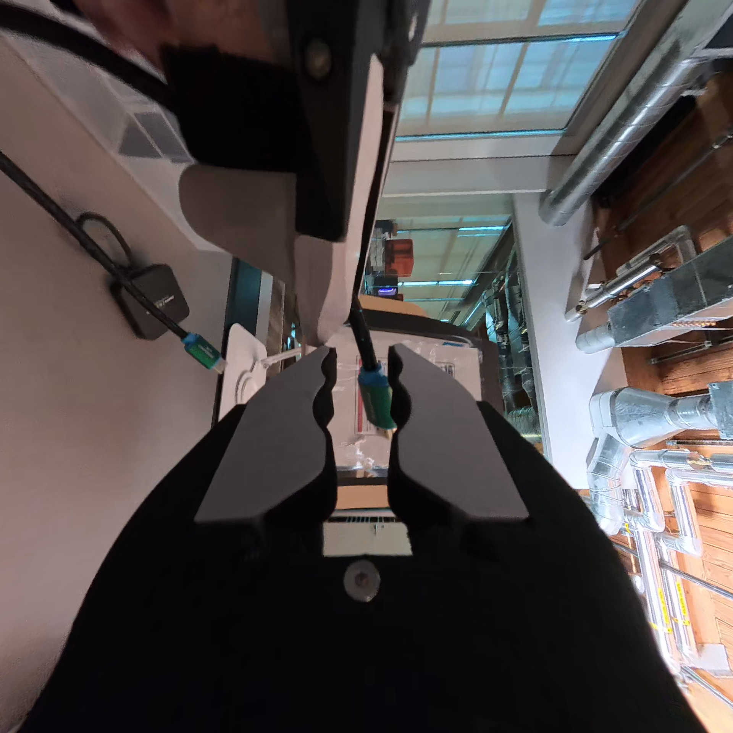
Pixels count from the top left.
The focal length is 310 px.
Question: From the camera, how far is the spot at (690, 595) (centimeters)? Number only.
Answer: 238.4

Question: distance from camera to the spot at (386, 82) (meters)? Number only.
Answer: 0.103

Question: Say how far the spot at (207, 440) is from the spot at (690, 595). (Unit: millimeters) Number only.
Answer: 3861

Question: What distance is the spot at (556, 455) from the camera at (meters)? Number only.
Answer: 2.603

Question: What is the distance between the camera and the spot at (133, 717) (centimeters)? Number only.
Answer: 3.8

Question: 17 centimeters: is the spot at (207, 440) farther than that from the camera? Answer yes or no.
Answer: No.

